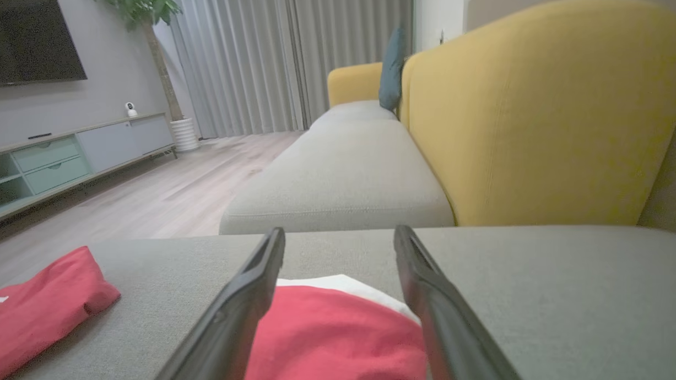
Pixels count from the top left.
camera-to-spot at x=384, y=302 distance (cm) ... 20.5
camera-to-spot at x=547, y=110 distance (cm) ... 42.6
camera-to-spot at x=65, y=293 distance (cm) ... 28.0
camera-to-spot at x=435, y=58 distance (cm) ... 92.6
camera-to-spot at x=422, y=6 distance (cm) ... 268.4
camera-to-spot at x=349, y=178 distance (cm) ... 69.1
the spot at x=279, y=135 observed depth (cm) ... 355.6
